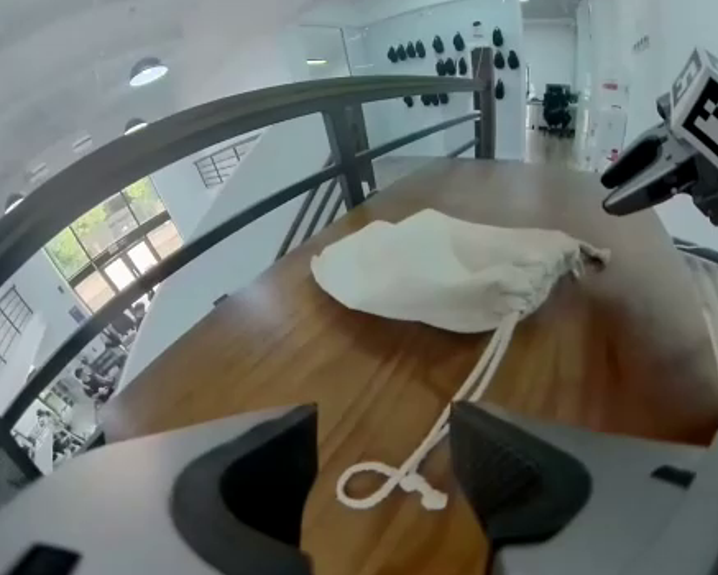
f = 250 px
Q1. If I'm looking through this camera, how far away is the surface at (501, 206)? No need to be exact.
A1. 40 cm.

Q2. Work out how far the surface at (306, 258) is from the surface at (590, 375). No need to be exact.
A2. 40 cm.

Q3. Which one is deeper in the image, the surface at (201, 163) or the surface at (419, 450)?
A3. The surface at (201, 163).

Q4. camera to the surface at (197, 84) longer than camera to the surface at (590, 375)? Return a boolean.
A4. True

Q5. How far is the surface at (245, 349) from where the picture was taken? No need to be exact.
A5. 28 cm.

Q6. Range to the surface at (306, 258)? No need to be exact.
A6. 40 cm.

